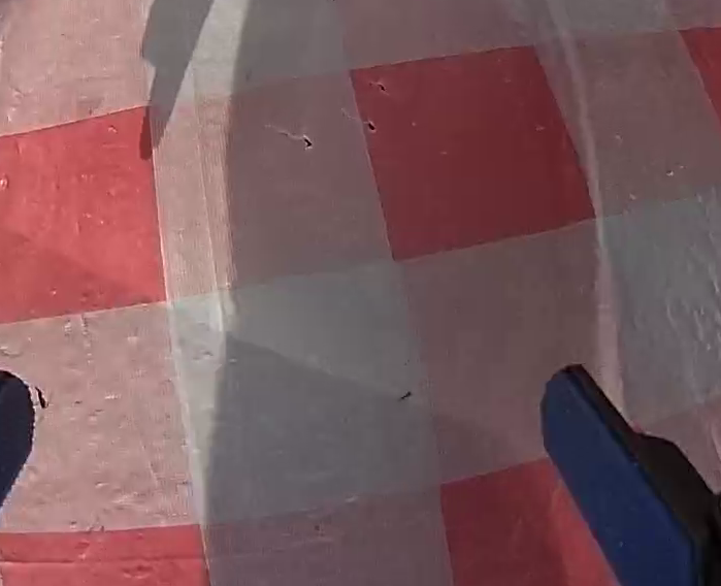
how far apart the spot at pixel (x=154, y=111) and the spot at pixel (x=707, y=226)
I need it in centimeters. Digits only.
Answer:
16
The spot at pixel (x=357, y=56) is how far from the camera? I need it in centimeters. Digits only.
Answer:
17
How far back from the lens is the spot at pixel (x=125, y=49)? I need it in centimeters. Digits only.
Answer:
17
Between the spot at pixel (x=534, y=223) and the spot at pixel (x=417, y=514), what's the distance? I need it in centimeters. Digits only.
Answer:
8
What depth does the camera see the spot at pixel (x=154, y=111) at? I need it in centimeters. Digits only.
Answer:
16
Please report the distance between the lens and the spot at pixel (x=707, y=226). I need it in centimeters. Digits only.
Answer:
16
I want to know how far the spot at pixel (x=357, y=371) is from the camera. I need it in centimeters. Digits only.
Answer:
15
